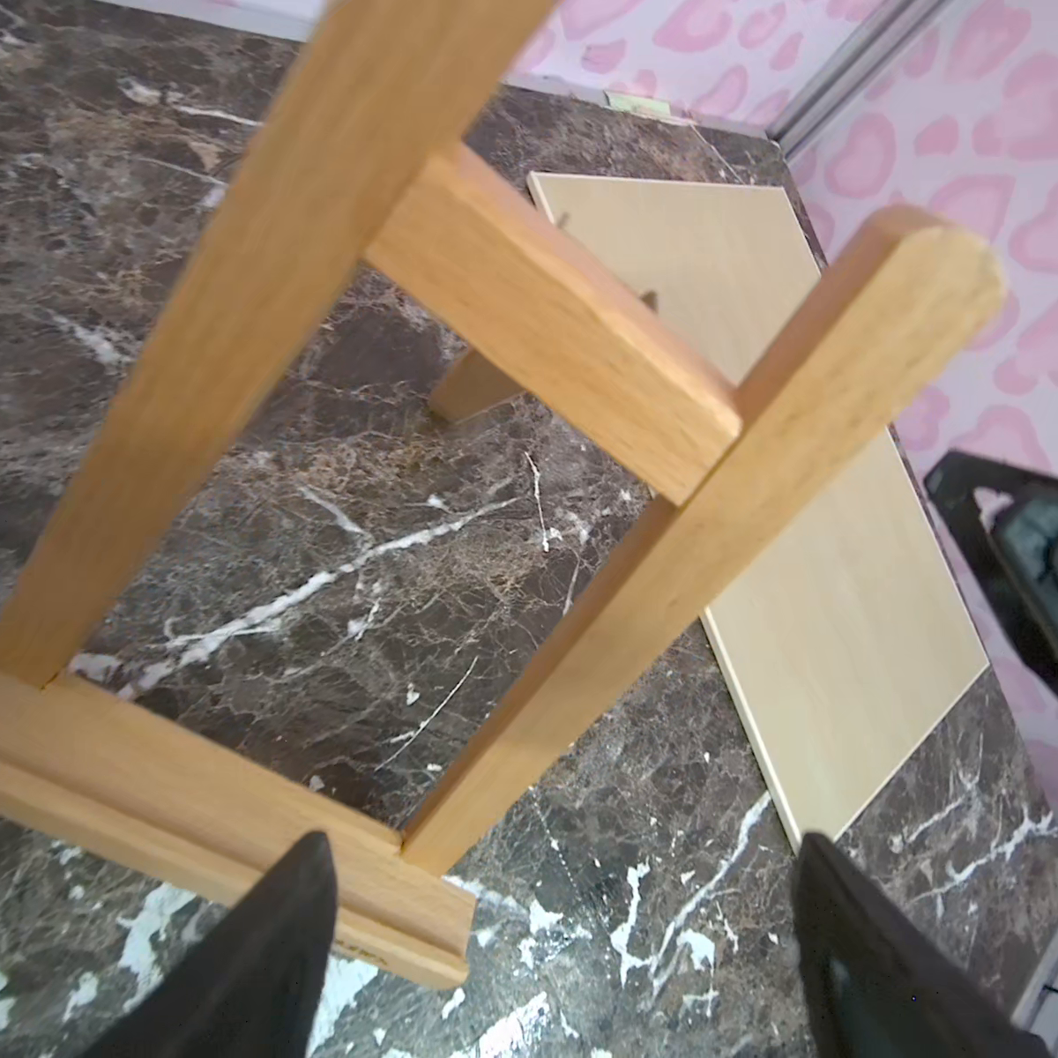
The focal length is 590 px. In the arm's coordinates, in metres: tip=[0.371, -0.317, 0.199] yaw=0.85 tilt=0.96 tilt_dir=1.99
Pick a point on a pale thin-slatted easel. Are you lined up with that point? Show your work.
Pale thin-slatted easel: at (361, 182)
Going straight down, the gripper lands at: (360, 814)
Error right in the picture ≈ -0.046 m
Error up in the picture ≈ 0.097 m
Picture right, in the arm's axes = (cos(yaw), sin(yaw)) = (cos(0.85), sin(0.85)) = (0.660, 0.751)
Picture up, in the arm's axes = (-sin(yaw), cos(yaw)) = (-0.751, 0.660)
Move = error right × picture right + error up × picture up = -0.046 × (0.660, 0.751) + 0.097 × (-0.751, 0.660) = (-0.103, 0.029) m
New position = tip + move = (0.371, -0.317) + (-0.103, 0.029) = (0.268, -0.288) m
Distance to move = √((-0.103)² + 0.029²) = 0.107 m
Lined up (within 0.02 m)? 0.107 ≥ 0.02, so no
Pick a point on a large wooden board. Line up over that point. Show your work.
Large wooden board: at (842, 633)
Going straight down, the gripper lands at: (360, 814)
Error right in the picture ≈ 0.341 m
Error up in the picture ≈ 0.098 m
Picture right, in the arm's axes = (cos(yaw), sin(yaw)) = (cos(0.85), sin(0.85)) = (0.660, 0.751)
Picture up, in the arm's axes = (-sin(yaw), cos(yaw)) = (-0.751, 0.660)
Move = error right × picture right + error up × picture up = 0.341 × (0.660, 0.751) + 0.098 × (-0.751, 0.660) = (0.151, 0.321) m
New position = tip + move = (0.371, -0.317) + (0.151, 0.321) = (0.522, 0.004) m
Distance to move = √(0.151² + 0.321²) = 0.355 m
Lined up before the move (within 0.02 m)? 0.355 ≥ 0.02, so no
